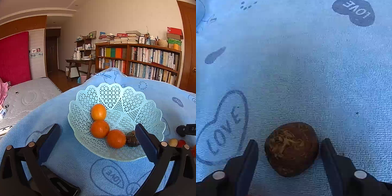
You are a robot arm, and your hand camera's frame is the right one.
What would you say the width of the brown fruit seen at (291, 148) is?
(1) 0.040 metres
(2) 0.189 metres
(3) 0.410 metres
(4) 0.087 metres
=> 1
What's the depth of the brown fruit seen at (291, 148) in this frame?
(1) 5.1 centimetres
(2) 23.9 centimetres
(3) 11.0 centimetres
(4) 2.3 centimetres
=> 3
